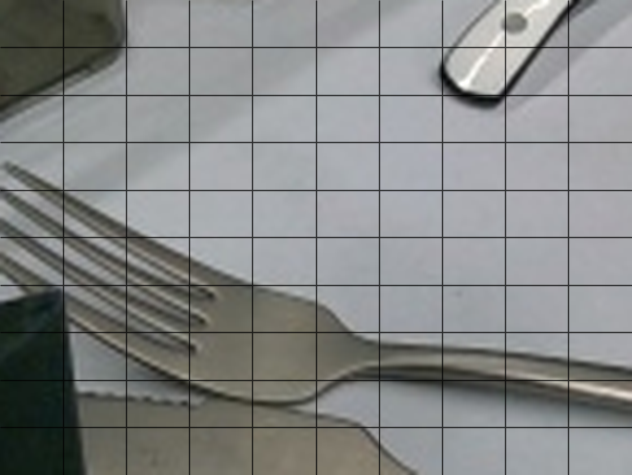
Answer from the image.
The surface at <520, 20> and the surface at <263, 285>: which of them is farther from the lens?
The surface at <520, 20>
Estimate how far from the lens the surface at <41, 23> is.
Approx. 200 millimeters
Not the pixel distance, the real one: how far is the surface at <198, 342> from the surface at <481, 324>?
Approx. 51 millimeters
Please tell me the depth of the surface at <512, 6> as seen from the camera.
Approx. 219 millimeters
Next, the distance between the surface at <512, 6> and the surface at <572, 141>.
Approx. 37 millimeters
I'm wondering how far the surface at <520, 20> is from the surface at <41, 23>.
Approx. 104 millimeters
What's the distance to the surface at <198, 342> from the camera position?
Approx. 164 millimeters
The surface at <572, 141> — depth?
Approx. 205 millimeters
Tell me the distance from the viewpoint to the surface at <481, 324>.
Approx. 171 millimeters
